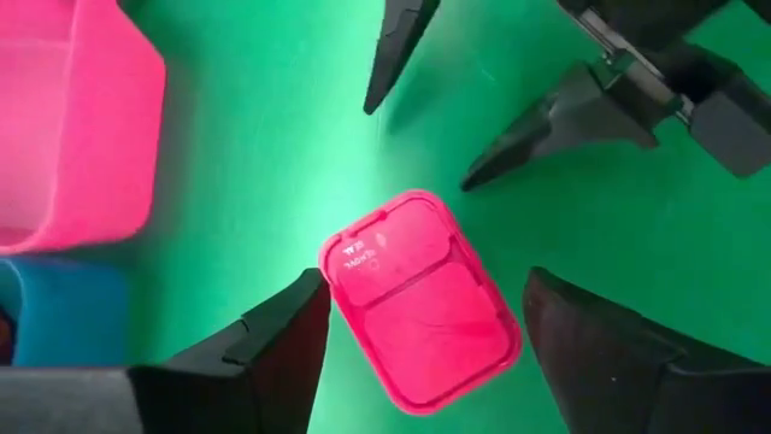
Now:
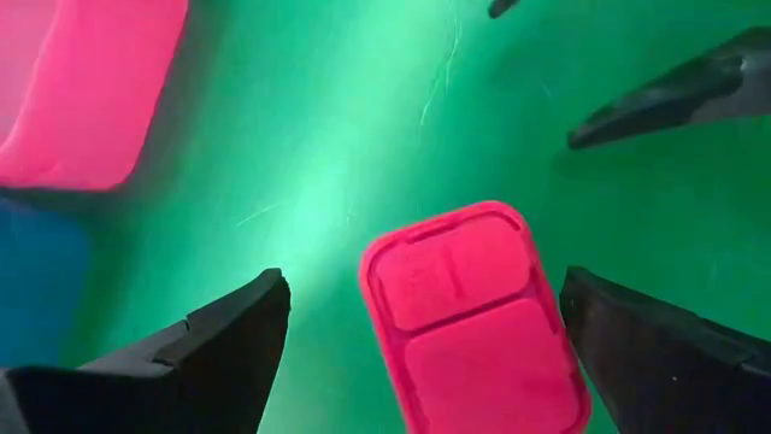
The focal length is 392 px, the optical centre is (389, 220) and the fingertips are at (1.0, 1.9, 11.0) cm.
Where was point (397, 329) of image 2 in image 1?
[354, 306]
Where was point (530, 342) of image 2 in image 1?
[461, 297]
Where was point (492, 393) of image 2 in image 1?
[435, 345]
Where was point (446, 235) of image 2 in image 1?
[380, 224]
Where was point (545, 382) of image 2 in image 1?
[478, 327]
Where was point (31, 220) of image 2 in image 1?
[73, 270]
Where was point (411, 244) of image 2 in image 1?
[354, 236]
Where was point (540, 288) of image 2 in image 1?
[462, 251]
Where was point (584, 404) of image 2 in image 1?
[514, 337]
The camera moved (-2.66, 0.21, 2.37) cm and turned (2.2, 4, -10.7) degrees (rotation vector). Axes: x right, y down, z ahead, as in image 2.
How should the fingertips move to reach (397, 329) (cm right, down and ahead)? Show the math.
In image 1: (354, 306)
Lens distortion: small
Without the rotation = (354, 306) rotated by (-2.2, -4, 10.7) degrees = (309, 312)
Shift in x = 309 - 397 = -88 px
Pixels from centre = 309 - 389 = -80 px
Depth = (focal length * move right - pixels from centre * move ahead) / shift = (392 * (-2.66) - (-80) * 2.37) / (-88) = (-1042.72 - (-189.6)) / (-88) = -853.12 / (-88) = 9.7 cm
Right of the camera = (x - centre x) * depth / focal length = (397 - 389) * 9.7 / 392 = 0.2 cm
Down from the camera = (y - centre y) * depth / focal length = (329 - 220) * 9.7 / 392 = 2.7 cm
Offset = (right, down, depth) - fingertips = (0.2, 2.7, 9.7) - (1.0, 1.9, 11.0) = (-0.8, 0.8, -1.3) cm
If I closed now, would that point be between the fingertips? yes
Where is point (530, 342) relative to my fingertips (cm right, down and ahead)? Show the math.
In image 1: (461, 297)
Lens distortion: small
Without the rotation = (461, 297) rotated by (-2.2, -4, 10.7) degrees = (417, 321)
Shift in x = 417 - 530 = -113 px
Pixels from centre = 417 - 389 = 28 px
Depth = (focal length * move right - pixels from centre * move ahead) / shift = (392 * (-2.66) - 28 * 2.37) / (-113) = (-1042.72 - 66.36) / (-113) = -1109.08 / (-113) = 9.8 cm
Right of the camera = (x - centre x) * depth / focal length = (530 - 389) * 9.8 / 392 = 3.5 cm
Down from the camera = (y - centre y) * depth / focal length = (342 - 220) * 9.8 / 392 = 3.1 cm
Offset = (right, down, depth) - fingertips = (3.5, 3.1, 9.8) - (1.0, 1.9, 11.0) = (2.5, 1.2, -1.2) cm
If I closed now, would that point be between the fingertips? maybe
